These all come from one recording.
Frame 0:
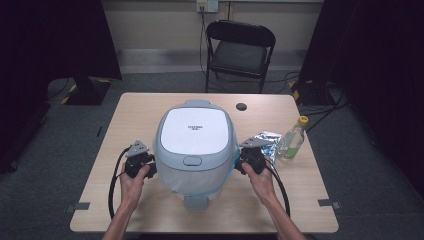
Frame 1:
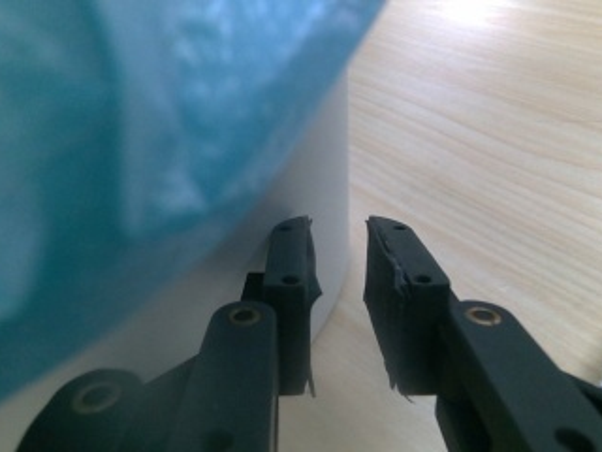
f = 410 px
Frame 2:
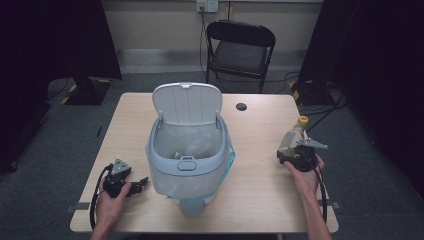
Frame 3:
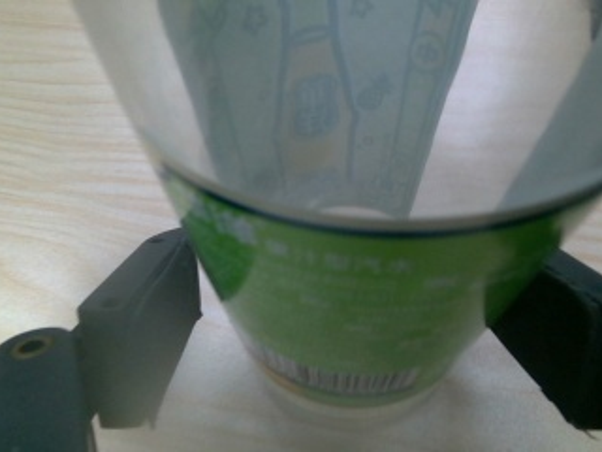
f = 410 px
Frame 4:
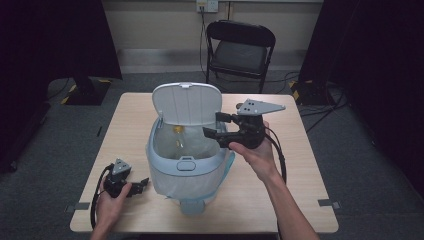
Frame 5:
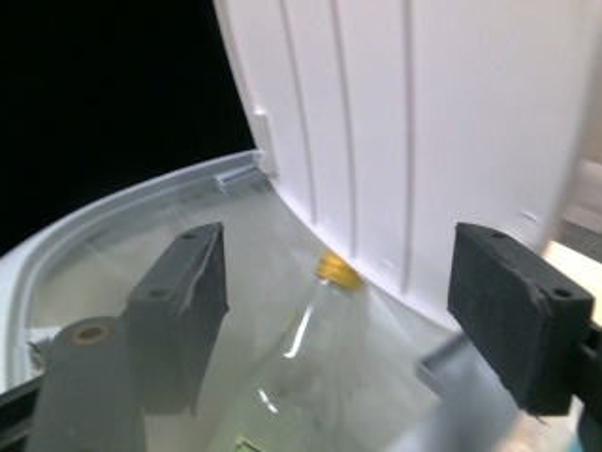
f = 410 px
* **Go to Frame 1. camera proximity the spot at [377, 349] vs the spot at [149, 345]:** the spot at [149, 345]
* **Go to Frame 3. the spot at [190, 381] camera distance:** 126 millimeters
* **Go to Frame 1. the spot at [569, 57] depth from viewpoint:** 276 millimeters
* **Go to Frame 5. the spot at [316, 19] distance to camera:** 143 millimeters
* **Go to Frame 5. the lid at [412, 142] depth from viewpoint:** 128 millimeters
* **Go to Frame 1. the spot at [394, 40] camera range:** 319 millimeters
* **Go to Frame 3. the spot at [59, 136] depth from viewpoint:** 190 millimeters
